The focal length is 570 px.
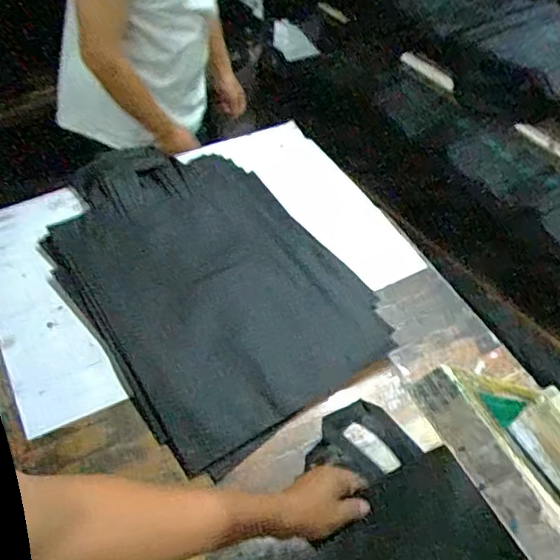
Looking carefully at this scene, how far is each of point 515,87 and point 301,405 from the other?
1167mm

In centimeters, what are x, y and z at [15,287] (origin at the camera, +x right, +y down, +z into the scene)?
(-43.5, 1.3, 93.4)

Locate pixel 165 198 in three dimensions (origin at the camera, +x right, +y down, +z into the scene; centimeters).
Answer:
(-21.0, -14.9, 104.0)

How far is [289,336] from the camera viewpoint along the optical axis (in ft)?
3.10

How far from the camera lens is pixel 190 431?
81.0 cm

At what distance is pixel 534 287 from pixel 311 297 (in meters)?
1.03

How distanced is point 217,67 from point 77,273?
705 mm

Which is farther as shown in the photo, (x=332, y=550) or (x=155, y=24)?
(x=155, y=24)

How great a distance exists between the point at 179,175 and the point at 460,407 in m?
0.74

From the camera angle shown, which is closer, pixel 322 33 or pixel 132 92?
pixel 132 92

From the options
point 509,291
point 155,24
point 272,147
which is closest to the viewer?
point 155,24

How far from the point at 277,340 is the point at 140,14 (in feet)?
2.18

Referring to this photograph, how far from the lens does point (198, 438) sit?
803 millimetres

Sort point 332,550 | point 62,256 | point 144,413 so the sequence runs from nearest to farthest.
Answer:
point 332,550, point 144,413, point 62,256

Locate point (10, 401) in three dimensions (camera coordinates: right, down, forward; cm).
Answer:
(-39.2, 17.7, 82.3)

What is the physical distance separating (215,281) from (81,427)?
0.31 metres

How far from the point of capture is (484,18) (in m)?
1.49

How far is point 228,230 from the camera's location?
3.274 feet

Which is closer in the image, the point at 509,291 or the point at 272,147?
the point at 272,147

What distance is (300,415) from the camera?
33.44 inches

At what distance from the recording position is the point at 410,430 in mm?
850

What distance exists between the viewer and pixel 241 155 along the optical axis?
4.165 ft

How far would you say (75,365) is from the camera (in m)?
0.86
